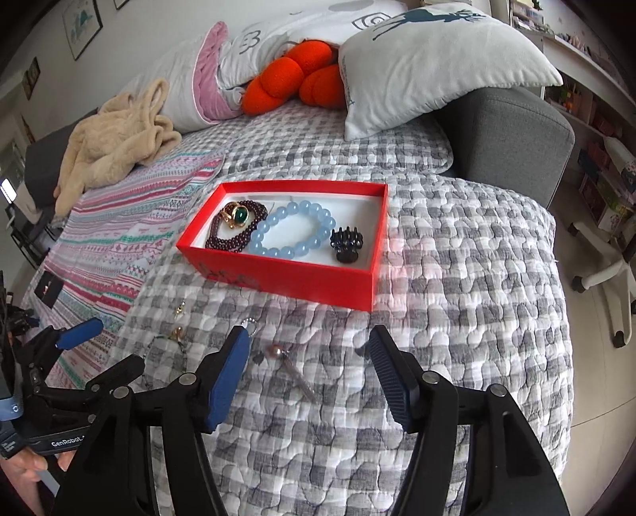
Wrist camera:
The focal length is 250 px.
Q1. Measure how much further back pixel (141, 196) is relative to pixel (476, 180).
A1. 25.0cm.

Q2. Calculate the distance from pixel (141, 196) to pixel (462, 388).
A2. 75.0cm.

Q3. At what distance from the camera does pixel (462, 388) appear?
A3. 6.9cm.

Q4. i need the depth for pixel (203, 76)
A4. 59.3cm.

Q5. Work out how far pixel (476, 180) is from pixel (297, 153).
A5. 30.3cm.

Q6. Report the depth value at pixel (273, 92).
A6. 54.5cm.

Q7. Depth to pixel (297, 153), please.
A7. 39.8cm.

